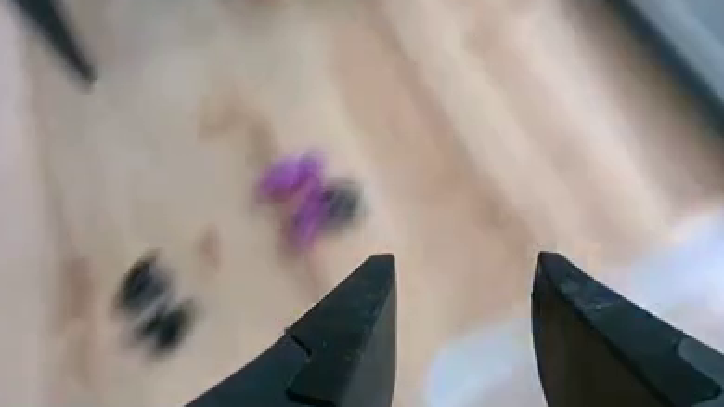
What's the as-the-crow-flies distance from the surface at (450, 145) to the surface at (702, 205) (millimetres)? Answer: Somewhere around 137 millimetres.
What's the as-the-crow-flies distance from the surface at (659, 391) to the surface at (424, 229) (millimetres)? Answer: Somewhere around 248 millimetres.
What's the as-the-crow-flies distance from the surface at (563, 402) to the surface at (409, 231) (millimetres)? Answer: Somewhere around 221 millimetres.
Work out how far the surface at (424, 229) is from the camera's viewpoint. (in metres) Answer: Its depth is about 0.309 metres.
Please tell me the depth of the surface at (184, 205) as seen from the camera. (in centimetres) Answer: Roughly 32.9 centimetres.
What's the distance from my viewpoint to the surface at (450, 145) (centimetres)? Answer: 33.3 centimetres from the camera.
